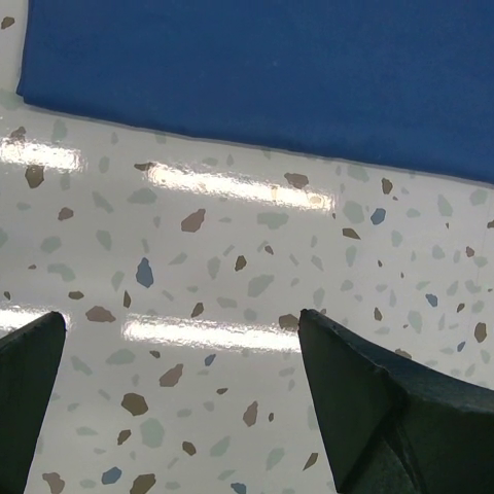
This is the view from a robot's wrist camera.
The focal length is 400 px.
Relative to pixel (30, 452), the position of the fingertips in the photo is higher.
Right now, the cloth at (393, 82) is 0.288 m from the gripper tips.
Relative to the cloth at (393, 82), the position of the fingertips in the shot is lower.
